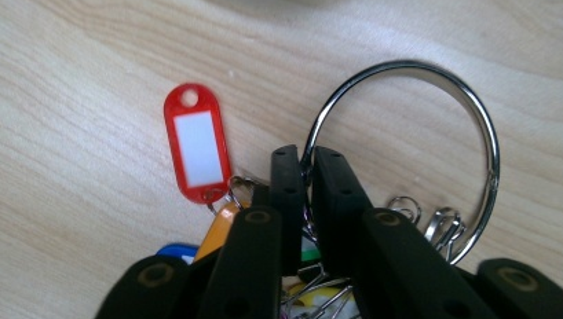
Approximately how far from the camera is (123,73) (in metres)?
0.117

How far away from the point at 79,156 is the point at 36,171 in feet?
0.063

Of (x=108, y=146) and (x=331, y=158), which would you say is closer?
(x=331, y=158)

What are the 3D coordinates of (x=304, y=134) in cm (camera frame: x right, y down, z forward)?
(0.9, -1.0, 12.1)

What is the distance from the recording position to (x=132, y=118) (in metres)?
0.119

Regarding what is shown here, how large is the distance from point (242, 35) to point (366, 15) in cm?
4.9

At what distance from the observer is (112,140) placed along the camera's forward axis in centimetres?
12.0

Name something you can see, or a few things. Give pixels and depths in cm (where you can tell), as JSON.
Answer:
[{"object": "big metal ring", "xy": [408, 150]}, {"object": "red tag", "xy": [197, 142], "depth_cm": 11.8}]

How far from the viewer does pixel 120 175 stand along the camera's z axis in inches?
4.82

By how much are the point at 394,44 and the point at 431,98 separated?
0.026 meters

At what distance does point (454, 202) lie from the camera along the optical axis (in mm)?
127

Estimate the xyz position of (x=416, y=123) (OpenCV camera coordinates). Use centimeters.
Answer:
(5.5, -1.5, 12.2)

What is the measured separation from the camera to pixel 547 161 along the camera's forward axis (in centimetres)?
12.5

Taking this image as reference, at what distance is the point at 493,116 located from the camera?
122mm

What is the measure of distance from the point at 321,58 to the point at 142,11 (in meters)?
0.071

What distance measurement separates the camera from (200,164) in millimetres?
118

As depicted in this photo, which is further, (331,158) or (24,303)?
(24,303)
